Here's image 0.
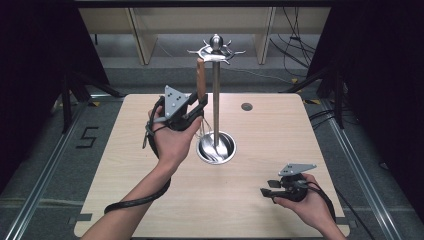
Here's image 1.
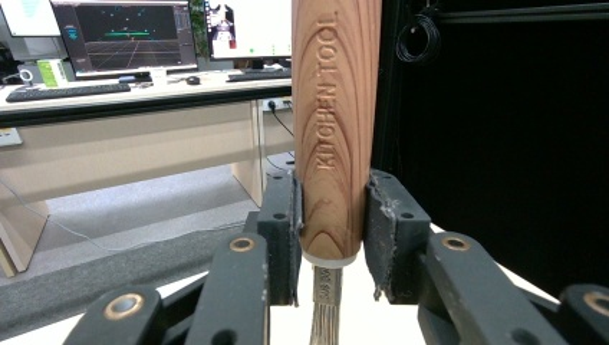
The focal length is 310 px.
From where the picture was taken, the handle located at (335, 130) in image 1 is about 0.09 metres away.
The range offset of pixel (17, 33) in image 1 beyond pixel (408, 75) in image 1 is 1.66 metres.
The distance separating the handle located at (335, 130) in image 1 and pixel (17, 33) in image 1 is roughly 4.31 metres.
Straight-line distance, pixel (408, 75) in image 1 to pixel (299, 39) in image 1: 1.43 metres.
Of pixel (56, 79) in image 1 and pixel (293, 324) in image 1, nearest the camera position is pixel (293, 324) in image 1.
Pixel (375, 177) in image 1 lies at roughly 0.11 metres from the camera.
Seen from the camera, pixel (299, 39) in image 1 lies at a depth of 0.09 metres.
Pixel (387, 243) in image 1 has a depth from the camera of 0.08 metres.
